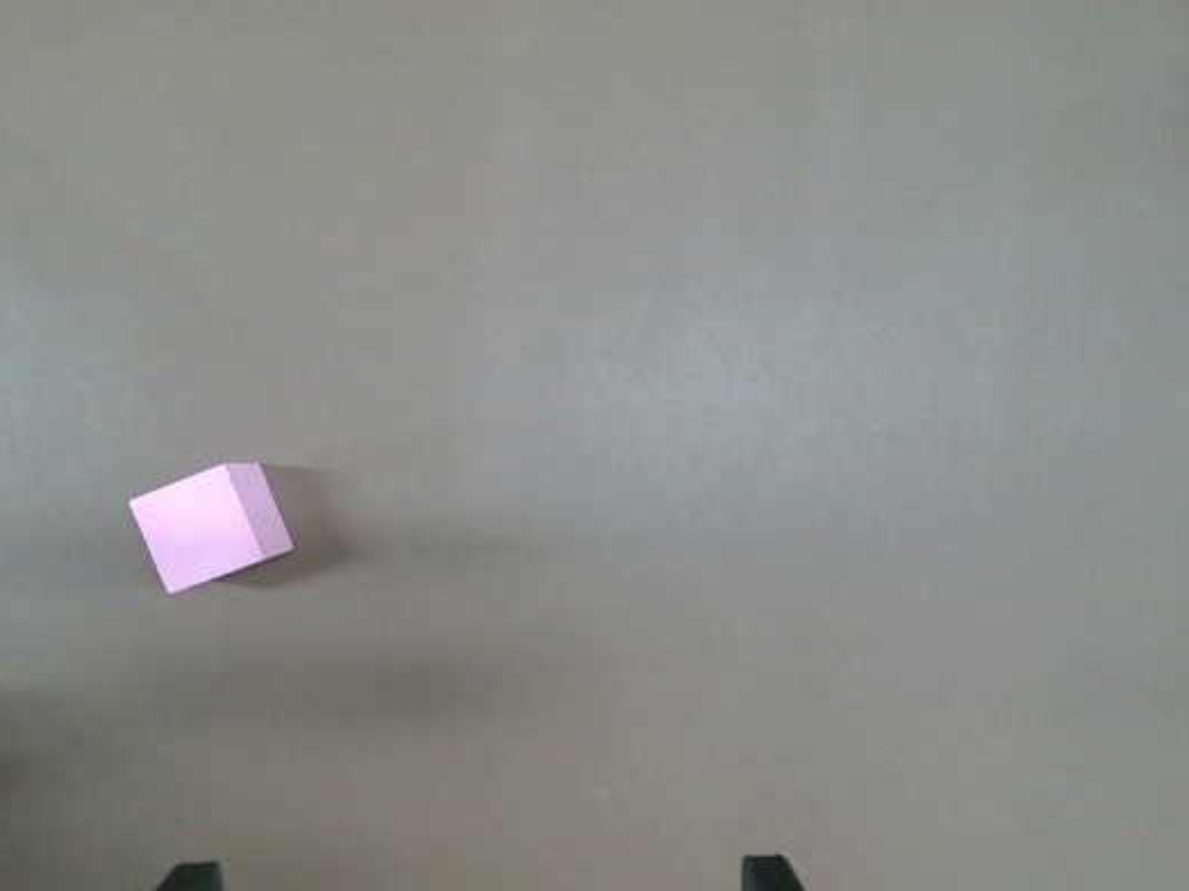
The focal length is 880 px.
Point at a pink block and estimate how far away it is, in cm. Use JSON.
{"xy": [212, 523], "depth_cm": 50.3}
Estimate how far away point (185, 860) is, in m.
0.590
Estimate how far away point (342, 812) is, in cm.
58.3
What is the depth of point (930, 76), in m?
0.522
